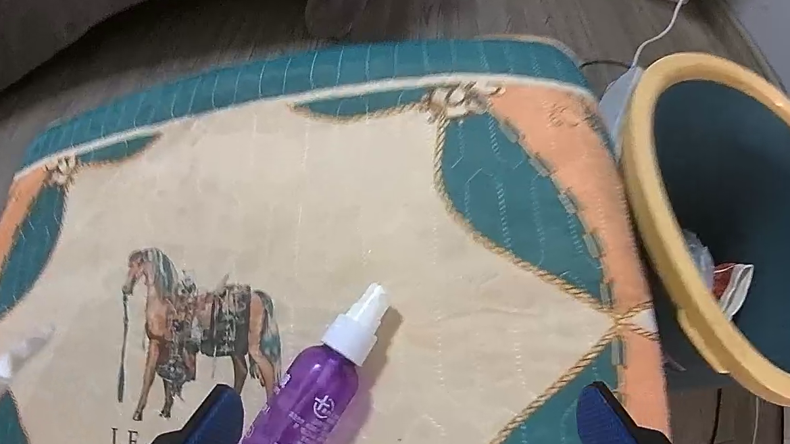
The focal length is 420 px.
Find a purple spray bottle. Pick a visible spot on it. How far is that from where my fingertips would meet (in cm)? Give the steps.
Where the fingertips would meet: at (412, 390), depth ≈ 12.9 cm
Purple spray bottle: at (307, 428), depth ≈ 16.7 cm
Ahead = object depth − fingertip depth = 16.7 − 12.9 = 3.8 cm
Right of the fingertips ≈ -4.5 cm
Down from the fingertips ≈ 2.9 cm
Total distance = √(ahead² + right² + down²) = √(3.8² + (-4.5)² + 2.9²) = 6.6 cm
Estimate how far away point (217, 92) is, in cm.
25.8
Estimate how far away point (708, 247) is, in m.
0.373
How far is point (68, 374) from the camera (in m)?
0.203
